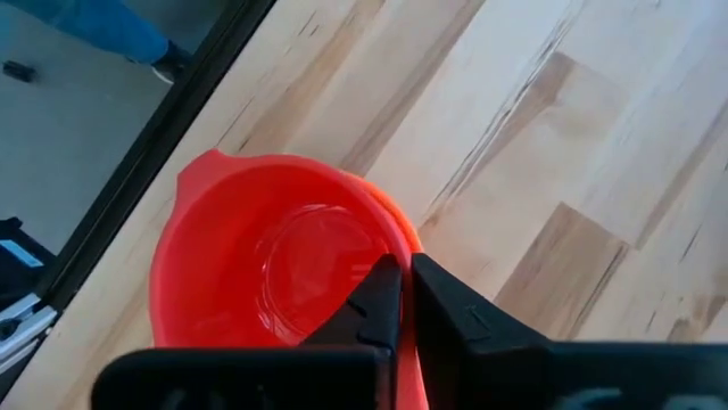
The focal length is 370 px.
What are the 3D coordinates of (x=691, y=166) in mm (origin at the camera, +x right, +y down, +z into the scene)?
(157, -20, 179)

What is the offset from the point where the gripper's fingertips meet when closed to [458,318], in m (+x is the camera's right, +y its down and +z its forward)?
(0.006, 0.002, -0.042)

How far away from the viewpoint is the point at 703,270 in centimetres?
17.6

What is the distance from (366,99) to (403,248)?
118mm

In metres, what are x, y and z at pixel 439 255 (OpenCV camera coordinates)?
(0.035, 0.024, 0.187)

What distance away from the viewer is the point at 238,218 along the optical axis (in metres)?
0.12

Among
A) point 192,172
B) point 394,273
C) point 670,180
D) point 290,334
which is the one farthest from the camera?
point 670,180

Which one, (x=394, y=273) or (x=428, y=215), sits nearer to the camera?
(x=394, y=273)

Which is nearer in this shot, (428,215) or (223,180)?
(223,180)

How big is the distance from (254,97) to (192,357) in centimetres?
18.6

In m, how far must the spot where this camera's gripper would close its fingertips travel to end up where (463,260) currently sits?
0.09

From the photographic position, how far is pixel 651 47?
0.602 ft

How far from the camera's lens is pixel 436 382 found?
75 mm

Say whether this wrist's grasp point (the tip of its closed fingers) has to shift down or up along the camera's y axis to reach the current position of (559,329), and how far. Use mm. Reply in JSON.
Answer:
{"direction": "down", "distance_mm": 42}

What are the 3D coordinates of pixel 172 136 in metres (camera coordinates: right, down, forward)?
(-0.109, -0.039, 0.202)

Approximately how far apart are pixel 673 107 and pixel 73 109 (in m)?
1.30

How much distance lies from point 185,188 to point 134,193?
0.388ft

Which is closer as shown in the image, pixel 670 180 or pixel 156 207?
pixel 670 180

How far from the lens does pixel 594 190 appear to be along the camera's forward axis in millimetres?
182

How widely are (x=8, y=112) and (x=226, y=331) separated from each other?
4.478 ft

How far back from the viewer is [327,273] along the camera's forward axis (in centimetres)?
13.4

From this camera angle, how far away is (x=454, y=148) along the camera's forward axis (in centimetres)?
18.9

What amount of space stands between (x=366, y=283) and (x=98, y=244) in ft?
0.62

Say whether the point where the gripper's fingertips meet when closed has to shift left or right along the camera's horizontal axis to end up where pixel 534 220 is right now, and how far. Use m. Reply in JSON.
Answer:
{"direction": "right", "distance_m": 0.071}

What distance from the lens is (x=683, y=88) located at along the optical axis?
181mm

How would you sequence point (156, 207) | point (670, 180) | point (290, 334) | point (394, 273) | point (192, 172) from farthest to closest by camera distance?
point (156, 207)
point (670, 180)
point (290, 334)
point (192, 172)
point (394, 273)

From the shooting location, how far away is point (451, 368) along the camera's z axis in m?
0.07
